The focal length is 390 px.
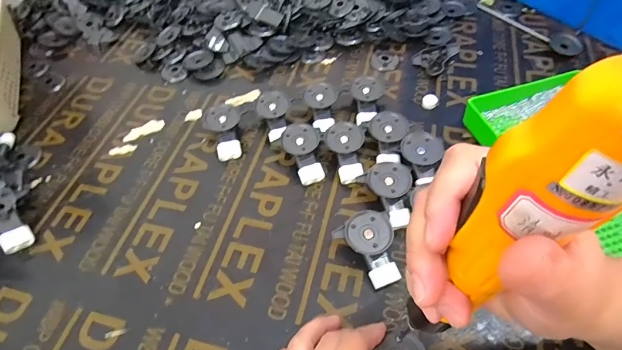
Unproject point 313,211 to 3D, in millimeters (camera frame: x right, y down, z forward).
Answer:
(3, 38, 403)

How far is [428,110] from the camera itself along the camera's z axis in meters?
0.485

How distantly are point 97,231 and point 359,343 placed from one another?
0.974 feet

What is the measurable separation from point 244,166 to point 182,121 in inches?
4.66

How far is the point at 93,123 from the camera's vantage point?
0.504 meters

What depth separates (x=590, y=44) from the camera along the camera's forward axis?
541 mm

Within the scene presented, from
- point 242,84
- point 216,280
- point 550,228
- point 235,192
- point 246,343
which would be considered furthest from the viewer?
point 242,84

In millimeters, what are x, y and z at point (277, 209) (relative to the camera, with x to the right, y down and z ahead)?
(-36, 36, 410)

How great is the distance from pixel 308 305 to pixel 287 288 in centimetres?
2.5

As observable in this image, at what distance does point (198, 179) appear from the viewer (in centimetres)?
43.8

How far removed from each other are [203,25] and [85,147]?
24.6cm

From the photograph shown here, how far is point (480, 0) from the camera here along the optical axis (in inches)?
24.28

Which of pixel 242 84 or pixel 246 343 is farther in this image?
pixel 242 84

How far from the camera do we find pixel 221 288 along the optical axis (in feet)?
1.180

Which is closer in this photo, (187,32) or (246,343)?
(246,343)

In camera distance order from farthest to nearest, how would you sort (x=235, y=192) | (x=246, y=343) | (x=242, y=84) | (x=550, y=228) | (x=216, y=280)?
(x=242, y=84)
(x=235, y=192)
(x=216, y=280)
(x=246, y=343)
(x=550, y=228)

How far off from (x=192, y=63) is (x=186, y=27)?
0.065 m

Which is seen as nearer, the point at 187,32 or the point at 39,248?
the point at 39,248

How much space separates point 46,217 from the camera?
41.5 centimetres

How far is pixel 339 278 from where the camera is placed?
1.174ft

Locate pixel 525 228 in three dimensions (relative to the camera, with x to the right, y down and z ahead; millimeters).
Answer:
(79, 20, 143)

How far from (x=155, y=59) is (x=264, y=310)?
16.25 inches

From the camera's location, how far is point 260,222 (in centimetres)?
40.1
